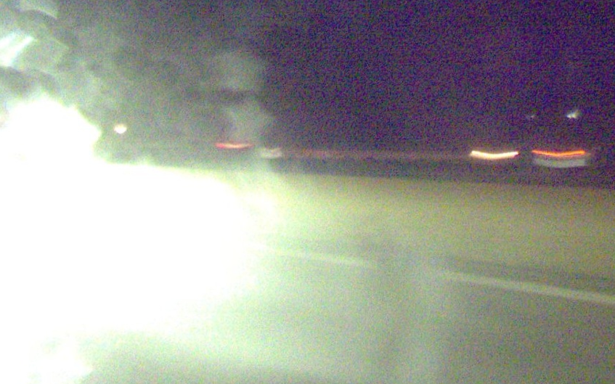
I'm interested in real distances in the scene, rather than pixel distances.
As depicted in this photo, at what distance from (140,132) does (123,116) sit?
2.37 m

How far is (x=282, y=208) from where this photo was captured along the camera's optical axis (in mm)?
9461

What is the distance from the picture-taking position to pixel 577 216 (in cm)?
707

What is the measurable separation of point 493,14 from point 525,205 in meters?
40.5

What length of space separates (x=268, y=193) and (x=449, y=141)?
133 feet

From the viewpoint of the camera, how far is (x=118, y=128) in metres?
73.5

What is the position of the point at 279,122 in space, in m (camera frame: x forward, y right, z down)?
(36.03, -1.38, -3.39)

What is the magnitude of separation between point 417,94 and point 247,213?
136 ft

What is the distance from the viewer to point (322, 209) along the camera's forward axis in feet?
29.7

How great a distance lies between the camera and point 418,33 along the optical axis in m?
50.1

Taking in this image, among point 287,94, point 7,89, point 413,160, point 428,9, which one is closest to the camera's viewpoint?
point 7,89

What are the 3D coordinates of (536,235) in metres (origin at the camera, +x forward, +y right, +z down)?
(7.29, 2.26, 0.40)

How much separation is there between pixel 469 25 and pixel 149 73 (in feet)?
148

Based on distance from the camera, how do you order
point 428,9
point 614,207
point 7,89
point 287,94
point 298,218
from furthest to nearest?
1. point 428,9
2. point 287,94
3. point 298,218
4. point 614,207
5. point 7,89

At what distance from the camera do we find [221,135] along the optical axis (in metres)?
36.0

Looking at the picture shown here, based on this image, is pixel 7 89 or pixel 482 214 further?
pixel 482 214

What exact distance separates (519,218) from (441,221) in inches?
35.7

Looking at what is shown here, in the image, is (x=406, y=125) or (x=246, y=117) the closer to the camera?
(x=246, y=117)

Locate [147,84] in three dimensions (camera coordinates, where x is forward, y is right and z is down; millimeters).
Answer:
(2853, -638, -417)

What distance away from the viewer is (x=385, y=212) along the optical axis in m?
8.50

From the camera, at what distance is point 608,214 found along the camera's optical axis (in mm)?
6860

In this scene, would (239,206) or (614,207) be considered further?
(239,206)

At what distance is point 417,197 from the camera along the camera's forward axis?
820 cm
